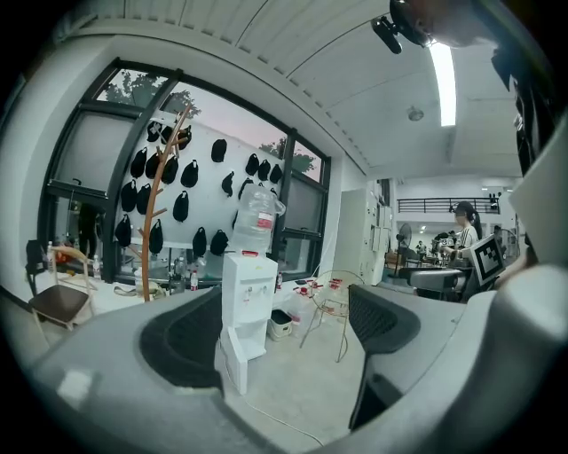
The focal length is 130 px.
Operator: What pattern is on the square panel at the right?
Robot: A black and white blocky marker pattern
Operator: how far away is the dispenser near (248, 298) from the camera in this shot
Answer in a sentence.
Robot: From the lens, the dispenser near (248, 298) is about 0.80 m away.
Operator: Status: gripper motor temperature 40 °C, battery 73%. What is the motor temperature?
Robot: 40 °C
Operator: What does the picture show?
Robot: A fisheye view of a bright indoor room with a white water dispenser, a wooden coat stand and black items hanging by a large window.
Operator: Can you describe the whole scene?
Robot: A wide fisheye view shows a white room with large dark-framed windows and many black bag-like items hanging in front of a pale panel. A water dispenser with a clear bottle stands near the middle, with a wooden stand and a chair to the left. On the right, a person with a ponytail stands near some equipment under a bright ceiling light.
